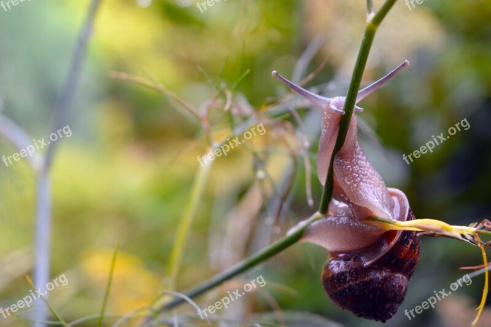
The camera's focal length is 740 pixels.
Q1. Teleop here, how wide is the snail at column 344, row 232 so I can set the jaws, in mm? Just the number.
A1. 26

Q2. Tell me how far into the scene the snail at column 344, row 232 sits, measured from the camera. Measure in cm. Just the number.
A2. 18.0

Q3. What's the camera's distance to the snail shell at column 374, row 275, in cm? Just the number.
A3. 17.5

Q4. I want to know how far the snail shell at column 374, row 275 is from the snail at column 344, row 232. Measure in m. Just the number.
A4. 0.013

